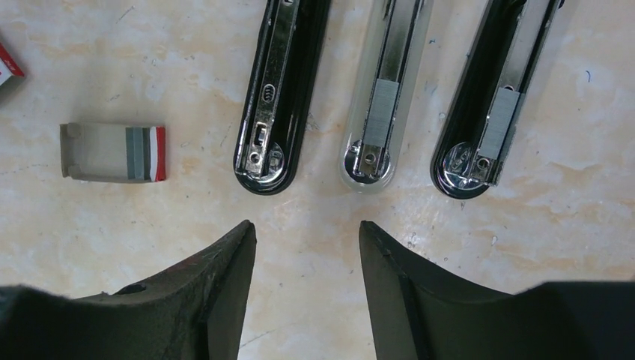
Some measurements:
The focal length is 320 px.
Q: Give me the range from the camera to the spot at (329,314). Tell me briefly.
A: The spot at (329,314) appears at a camera distance of 0.225 m.
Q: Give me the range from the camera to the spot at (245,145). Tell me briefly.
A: The spot at (245,145) appears at a camera distance of 0.184 m.
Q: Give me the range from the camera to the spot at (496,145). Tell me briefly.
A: The spot at (496,145) appears at a camera distance of 0.169 m.
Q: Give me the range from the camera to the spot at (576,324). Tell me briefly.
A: The spot at (576,324) appears at a camera distance of 0.033 m.
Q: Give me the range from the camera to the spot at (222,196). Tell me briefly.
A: The spot at (222,196) appears at a camera distance of 0.225 m.
